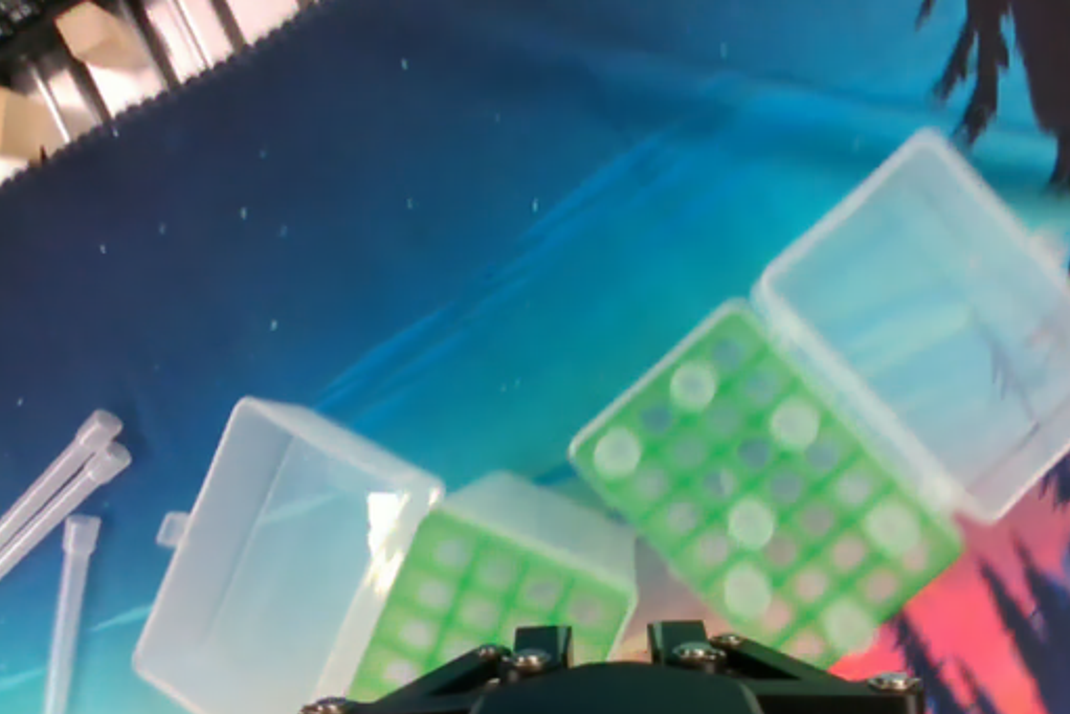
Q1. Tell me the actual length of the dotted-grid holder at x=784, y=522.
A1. ~0.121 m.

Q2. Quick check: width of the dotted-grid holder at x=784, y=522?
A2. ~0.082 m.

